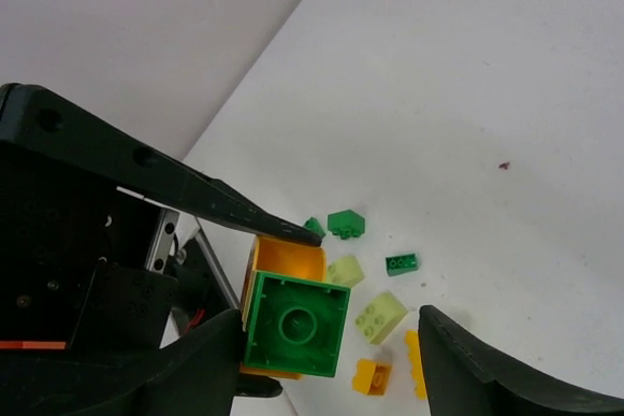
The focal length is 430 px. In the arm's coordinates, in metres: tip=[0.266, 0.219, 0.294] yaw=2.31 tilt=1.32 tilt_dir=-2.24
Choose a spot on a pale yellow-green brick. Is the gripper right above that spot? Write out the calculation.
Pale yellow-green brick: at (385, 311)
Where the gripper would land: (330, 315)
Error right in the image ≈ -0.111 m, after correcting for the viewing angle (in raw pixels, the point is right of the landing spot)
Error up in the image ≈ 0.081 m
Image right, in the arm's axes = (cos(yaw), sin(yaw)) = (cos(2.31), sin(2.31)) = (-0.674, 0.739)
Image up, in the arm's axes = (-sin(yaw), cos(yaw)) = (-0.739, -0.674)
Move = error right × image right + error up × image up = -0.111 × (-0.674, 0.739) + 0.081 × (-0.739, -0.674) = (0.015, -0.137) m
New position = tip + move = (0.266, 0.219) + (0.015, -0.137) = (0.281, 0.082) m
Distance to move = √(0.015² + (-0.137)²) = 0.138 m
Lined up (within 0.02 m)? 0.138 ≥ 0.02, so no
